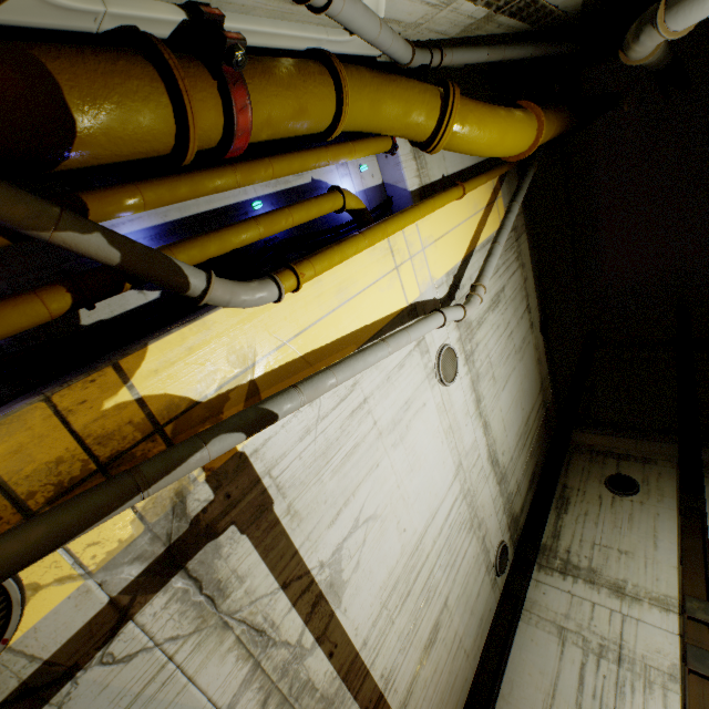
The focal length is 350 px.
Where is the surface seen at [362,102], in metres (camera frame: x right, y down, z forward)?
(0.11, -3.30, 4.65)

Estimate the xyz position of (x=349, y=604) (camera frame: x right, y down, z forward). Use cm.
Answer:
(-7, 337, 478)

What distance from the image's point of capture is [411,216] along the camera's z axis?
5.21 metres

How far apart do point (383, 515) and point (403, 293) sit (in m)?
3.49

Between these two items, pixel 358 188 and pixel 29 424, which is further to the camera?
pixel 358 188

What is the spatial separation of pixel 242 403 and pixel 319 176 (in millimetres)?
3398

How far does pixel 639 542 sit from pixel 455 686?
5.98 meters

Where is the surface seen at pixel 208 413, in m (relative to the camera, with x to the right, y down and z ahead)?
(-1.37, 0.56, 3.34)

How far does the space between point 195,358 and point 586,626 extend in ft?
33.6

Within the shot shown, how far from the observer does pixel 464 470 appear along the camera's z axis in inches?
293

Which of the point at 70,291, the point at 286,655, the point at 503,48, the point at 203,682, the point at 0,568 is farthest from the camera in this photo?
the point at 503,48

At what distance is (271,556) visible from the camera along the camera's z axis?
3.86 m

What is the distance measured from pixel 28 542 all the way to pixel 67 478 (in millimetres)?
558

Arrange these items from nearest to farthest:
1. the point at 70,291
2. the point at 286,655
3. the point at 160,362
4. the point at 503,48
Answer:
the point at 70,291 < the point at 160,362 < the point at 286,655 < the point at 503,48

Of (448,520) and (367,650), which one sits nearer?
(367,650)

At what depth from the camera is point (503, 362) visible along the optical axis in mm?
9203

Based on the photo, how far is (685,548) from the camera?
862cm

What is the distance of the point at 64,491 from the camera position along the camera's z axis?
2545 mm

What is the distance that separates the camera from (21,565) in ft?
6.72

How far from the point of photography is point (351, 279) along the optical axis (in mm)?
4844

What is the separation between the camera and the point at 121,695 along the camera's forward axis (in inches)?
110

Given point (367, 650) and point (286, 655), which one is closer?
point (286, 655)

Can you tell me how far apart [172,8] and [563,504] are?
13.3 m
